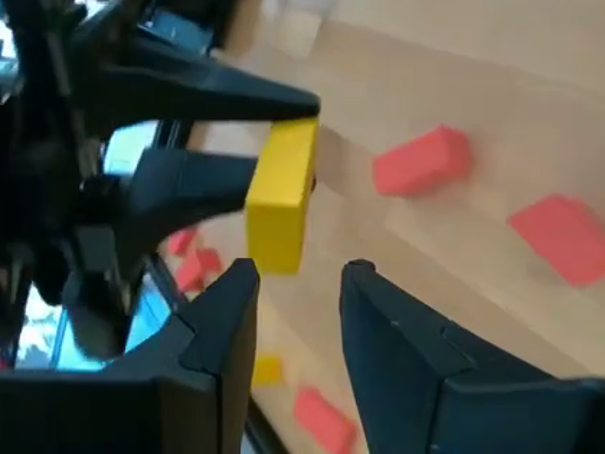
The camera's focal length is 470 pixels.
Prompt: Moving the yellow block at (283, 180) horizontally to reach the red block at (558, 224): right or left?
Response: Right.

Prompt: Depth check: is the red block at (558, 224) closer to or farther from the camera than the yellow block at (283, 180) is? Answer closer or farther.
Response: Farther.

